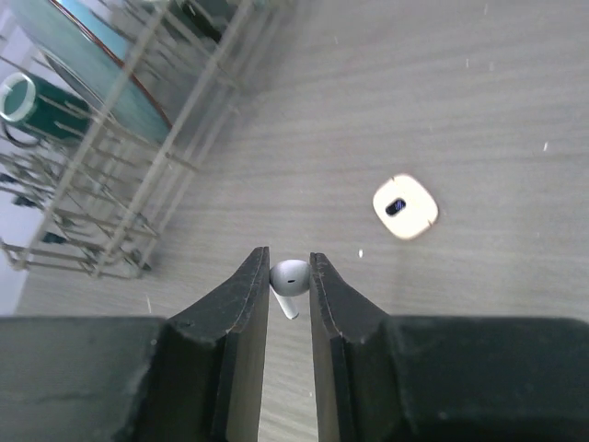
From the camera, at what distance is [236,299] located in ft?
0.305

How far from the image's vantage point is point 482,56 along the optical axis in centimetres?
32.6

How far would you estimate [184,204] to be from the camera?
463mm

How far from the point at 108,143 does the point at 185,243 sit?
237 millimetres

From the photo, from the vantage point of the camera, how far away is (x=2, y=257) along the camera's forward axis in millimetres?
626

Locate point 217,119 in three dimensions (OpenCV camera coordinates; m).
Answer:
(-0.103, -0.133, 0.474)

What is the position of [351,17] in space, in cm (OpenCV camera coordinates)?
(6.3, -23.4, 41.1)

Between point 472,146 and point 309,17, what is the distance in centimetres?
26.6

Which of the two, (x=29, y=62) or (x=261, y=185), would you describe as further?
(x=29, y=62)

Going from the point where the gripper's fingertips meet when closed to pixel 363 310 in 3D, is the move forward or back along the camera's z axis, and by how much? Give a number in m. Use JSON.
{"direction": "back", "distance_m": 0.063}

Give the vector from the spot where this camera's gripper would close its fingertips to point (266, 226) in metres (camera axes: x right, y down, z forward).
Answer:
(-0.029, -0.012, 0.243)

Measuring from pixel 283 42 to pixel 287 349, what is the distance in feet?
1.195

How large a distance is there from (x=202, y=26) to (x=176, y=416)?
468 millimetres

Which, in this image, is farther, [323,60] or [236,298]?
[323,60]

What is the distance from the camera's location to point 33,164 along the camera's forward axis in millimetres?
600

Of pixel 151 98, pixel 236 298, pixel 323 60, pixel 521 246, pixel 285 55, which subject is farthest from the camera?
pixel 285 55

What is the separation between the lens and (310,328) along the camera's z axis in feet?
1.111

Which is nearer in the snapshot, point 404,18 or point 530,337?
point 530,337

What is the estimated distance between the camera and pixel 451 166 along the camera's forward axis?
1.032ft

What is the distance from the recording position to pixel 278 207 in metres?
0.392

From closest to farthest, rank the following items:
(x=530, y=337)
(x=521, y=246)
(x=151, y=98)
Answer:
(x=530, y=337) → (x=521, y=246) → (x=151, y=98)

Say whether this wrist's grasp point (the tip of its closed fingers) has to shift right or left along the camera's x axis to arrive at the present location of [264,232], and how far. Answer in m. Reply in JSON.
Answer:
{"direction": "left", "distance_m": 0.031}

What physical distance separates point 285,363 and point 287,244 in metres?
0.115

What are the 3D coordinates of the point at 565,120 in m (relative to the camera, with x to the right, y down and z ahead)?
(0.213, -0.079, 0.281)

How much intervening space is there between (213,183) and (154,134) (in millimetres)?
92

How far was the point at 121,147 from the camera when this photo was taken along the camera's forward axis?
534mm

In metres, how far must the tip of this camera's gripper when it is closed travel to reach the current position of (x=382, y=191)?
0.189
